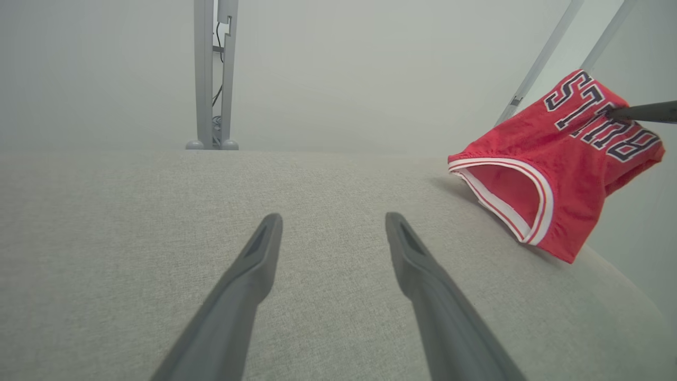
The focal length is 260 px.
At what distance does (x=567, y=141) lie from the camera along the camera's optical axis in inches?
13.37

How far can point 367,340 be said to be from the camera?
0.192 meters

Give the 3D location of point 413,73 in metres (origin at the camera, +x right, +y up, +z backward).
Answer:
(0.219, 0.370, -0.757)

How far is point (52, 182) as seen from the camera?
236 mm

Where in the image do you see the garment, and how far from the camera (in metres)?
(555, 164), 0.347 metres

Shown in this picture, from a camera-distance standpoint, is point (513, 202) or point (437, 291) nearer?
point (437, 291)

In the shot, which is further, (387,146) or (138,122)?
(387,146)

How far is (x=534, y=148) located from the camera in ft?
1.212

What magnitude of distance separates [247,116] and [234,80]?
8.8 cm

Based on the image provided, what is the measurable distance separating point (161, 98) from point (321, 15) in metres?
0.389

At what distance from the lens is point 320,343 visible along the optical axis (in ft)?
0.593

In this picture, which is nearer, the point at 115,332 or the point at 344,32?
the point at 115,332

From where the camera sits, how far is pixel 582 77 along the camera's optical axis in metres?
0.327

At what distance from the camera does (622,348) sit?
10.58 inches

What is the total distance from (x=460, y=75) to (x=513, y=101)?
13.13 inches

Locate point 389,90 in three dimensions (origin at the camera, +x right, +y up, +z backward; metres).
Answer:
(0.146, 0.322, -0.759)

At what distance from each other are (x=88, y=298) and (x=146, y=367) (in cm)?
6.5

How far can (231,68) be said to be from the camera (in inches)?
22.21
